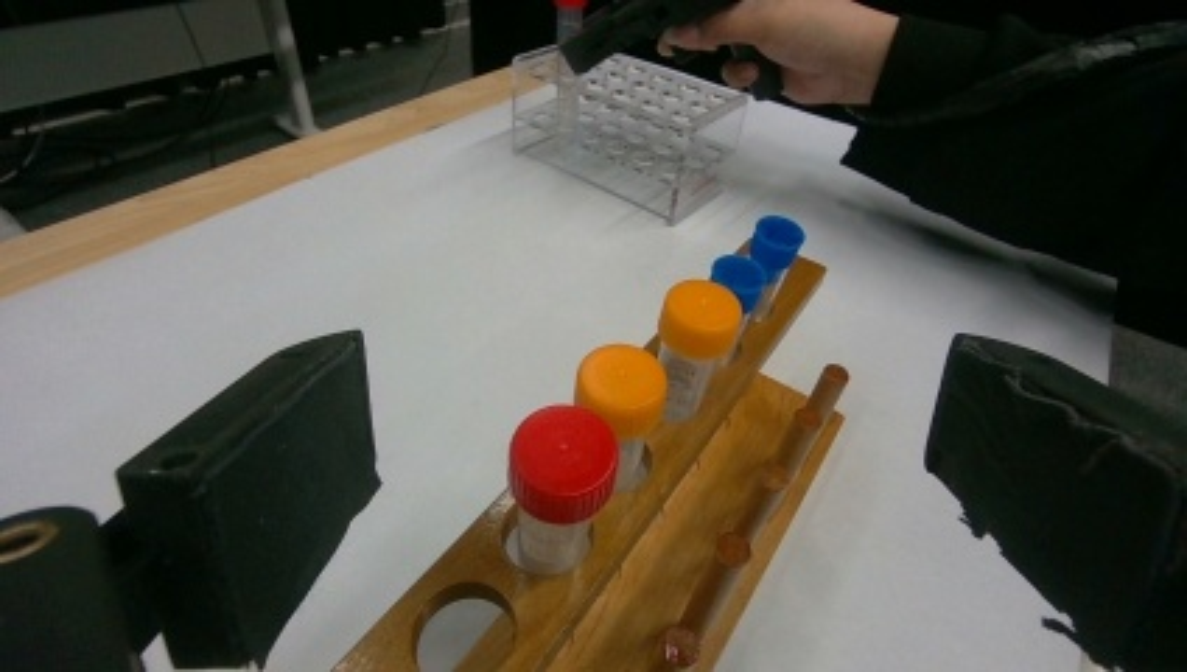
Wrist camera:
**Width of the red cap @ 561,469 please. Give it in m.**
0.019 meters

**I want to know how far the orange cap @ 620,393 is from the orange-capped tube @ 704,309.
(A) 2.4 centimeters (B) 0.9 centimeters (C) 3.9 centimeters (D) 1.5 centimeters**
C

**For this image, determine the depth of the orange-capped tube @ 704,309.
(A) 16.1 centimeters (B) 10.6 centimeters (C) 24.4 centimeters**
A

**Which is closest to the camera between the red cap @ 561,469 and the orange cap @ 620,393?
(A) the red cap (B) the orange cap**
A

